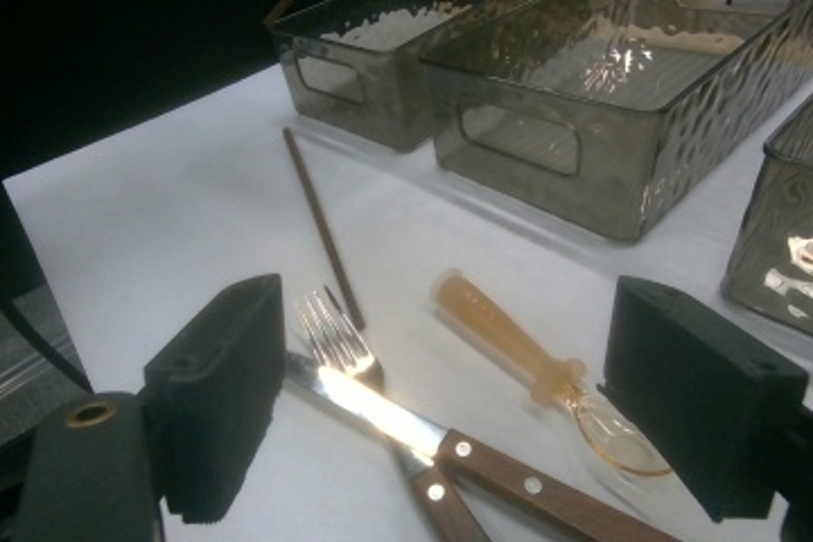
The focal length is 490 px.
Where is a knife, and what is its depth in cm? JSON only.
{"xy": [522, 486], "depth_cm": 17.0}
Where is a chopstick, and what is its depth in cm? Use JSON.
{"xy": [287, 132], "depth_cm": 42.5}
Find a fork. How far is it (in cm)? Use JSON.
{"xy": [337, 344], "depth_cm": 24.7}
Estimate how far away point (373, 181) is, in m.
0.351
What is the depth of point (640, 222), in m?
0.251
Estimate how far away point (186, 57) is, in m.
1.179
